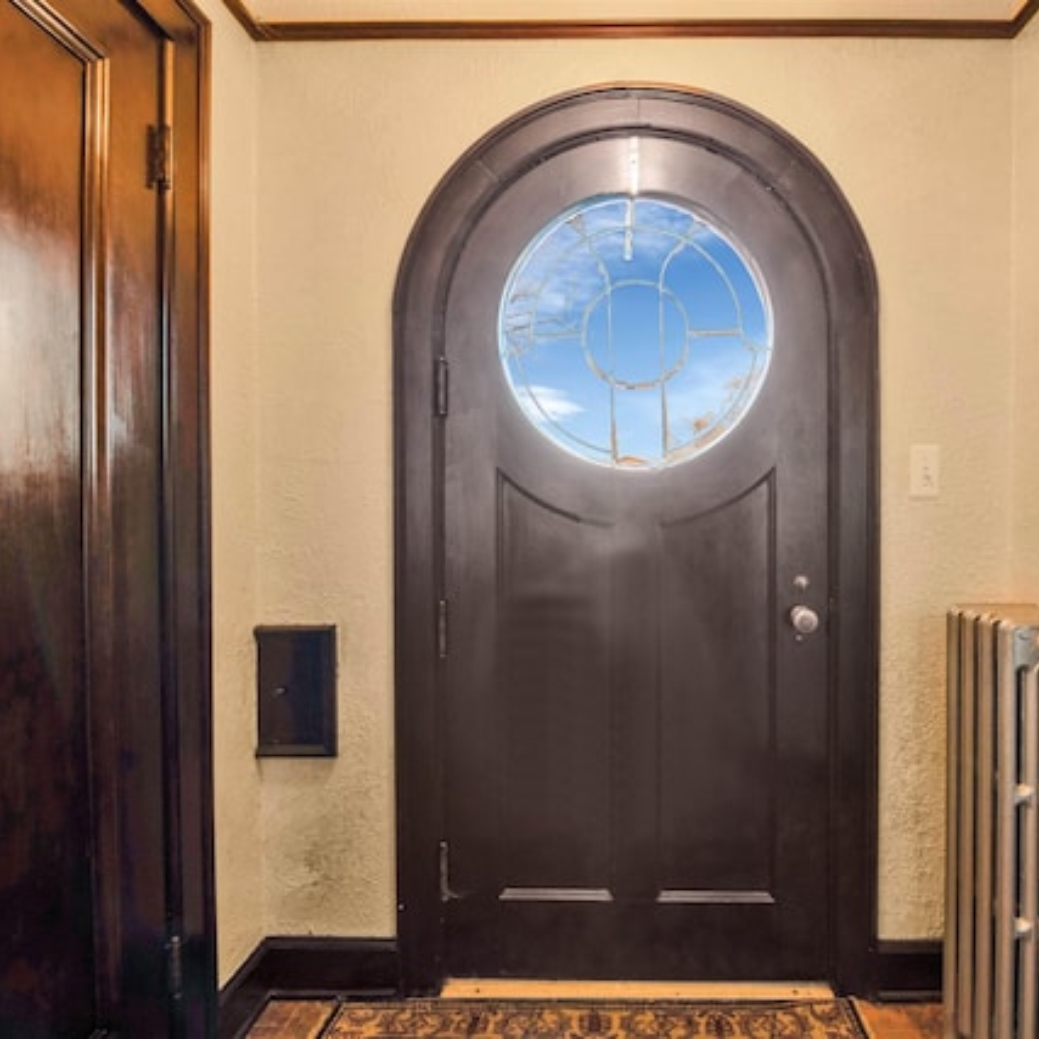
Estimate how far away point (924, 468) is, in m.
1.905
